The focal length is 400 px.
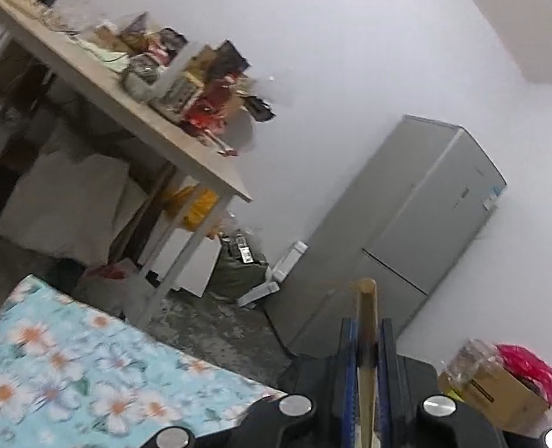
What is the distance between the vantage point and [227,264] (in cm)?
214.6

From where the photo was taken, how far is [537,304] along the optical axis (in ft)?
5.724

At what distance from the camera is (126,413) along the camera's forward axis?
39.6 cm

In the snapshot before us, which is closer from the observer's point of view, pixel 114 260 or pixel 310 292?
pixel 114 260

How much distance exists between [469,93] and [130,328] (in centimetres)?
286.1

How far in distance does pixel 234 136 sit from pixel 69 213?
1183 millimetres

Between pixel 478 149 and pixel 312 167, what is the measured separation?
103.1 centimetres

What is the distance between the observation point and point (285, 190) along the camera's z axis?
2498mm

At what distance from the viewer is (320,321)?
2.134 metres

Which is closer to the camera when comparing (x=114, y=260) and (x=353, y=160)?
(x=114, y=260)

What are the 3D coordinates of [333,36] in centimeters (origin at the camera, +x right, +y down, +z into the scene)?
(31.3, -117.5, 226.9)

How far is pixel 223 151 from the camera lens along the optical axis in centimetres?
164.2

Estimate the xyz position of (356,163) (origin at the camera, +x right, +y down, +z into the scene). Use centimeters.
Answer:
(52.7, -39.9, 255.1)

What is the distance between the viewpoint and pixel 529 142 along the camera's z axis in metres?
2.357

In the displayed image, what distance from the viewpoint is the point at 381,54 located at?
7.779ft

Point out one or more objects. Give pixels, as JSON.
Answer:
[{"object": "wooden chopstick", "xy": [366, 371]}]

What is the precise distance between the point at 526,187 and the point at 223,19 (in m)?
2.186
